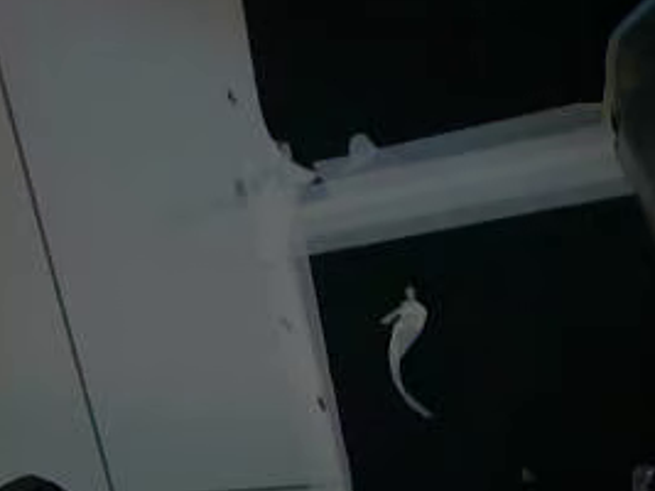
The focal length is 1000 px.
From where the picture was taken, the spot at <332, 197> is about 26.2 inches away.
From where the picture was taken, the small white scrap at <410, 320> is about 26.3 inches away.
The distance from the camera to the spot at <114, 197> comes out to 27.7 inches.
